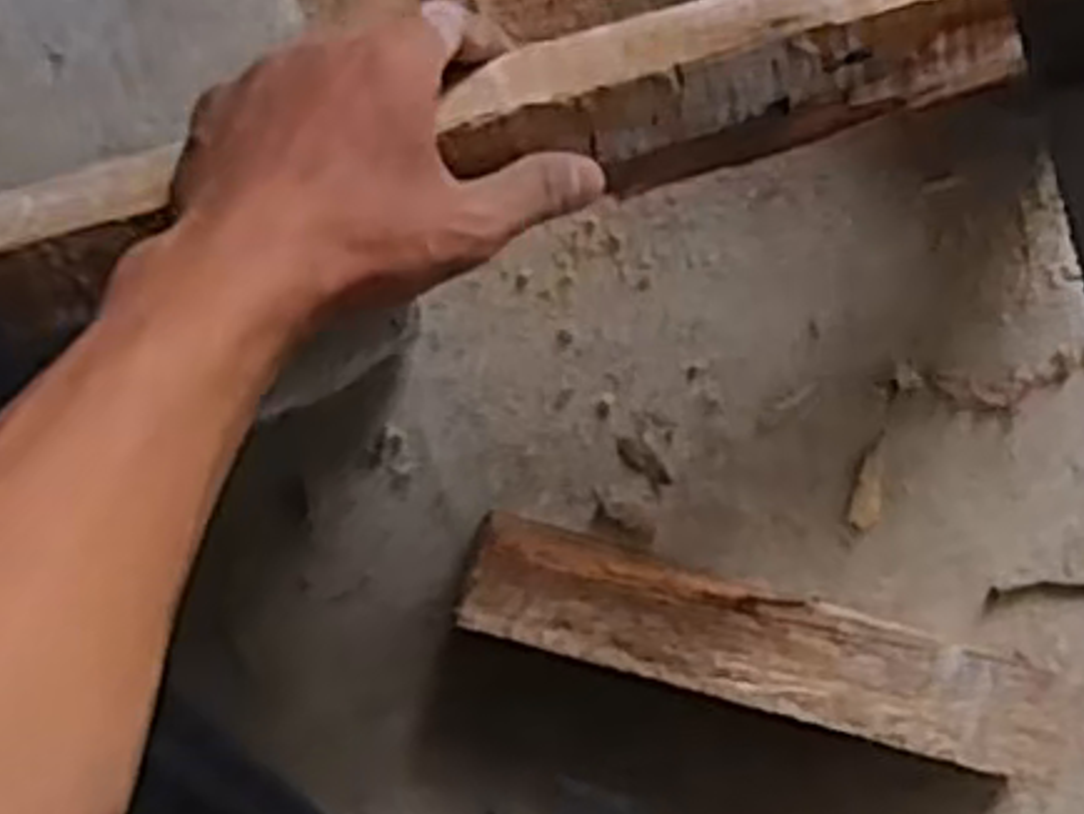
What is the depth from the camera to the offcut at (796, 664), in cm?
60.2
